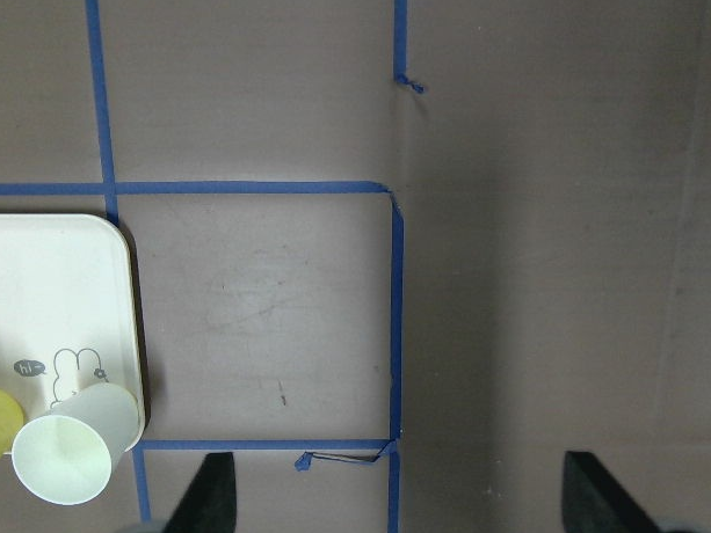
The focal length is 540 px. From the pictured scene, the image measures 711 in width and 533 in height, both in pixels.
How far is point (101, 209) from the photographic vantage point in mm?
454

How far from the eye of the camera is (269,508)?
51.7cm

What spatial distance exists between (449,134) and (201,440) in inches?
13.95

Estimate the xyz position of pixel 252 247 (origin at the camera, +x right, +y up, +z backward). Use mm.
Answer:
(-88, 16, -459)

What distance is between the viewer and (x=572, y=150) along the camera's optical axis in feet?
1.431

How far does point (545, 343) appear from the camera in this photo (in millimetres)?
475

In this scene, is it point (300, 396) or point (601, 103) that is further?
point (300, 396)

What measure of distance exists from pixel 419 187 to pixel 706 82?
0.241 metres

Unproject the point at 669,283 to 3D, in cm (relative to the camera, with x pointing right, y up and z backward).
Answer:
(27.1, -1.5, -46.0)

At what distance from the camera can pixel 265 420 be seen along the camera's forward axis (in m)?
0.496

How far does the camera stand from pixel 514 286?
46.3cm

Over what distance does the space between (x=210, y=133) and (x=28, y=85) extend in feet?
0.487

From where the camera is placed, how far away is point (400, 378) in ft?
1.589

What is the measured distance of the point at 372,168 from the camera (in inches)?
17.41

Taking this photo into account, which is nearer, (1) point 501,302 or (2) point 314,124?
(2) point 314,124

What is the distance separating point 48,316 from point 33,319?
0.045ft

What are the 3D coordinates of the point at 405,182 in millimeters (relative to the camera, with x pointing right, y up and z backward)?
(41, 69, -444)

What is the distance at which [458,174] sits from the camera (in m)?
0.442

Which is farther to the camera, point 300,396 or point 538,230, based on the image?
point 300,396

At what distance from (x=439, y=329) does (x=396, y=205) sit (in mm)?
116

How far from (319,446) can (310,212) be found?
0.719ft
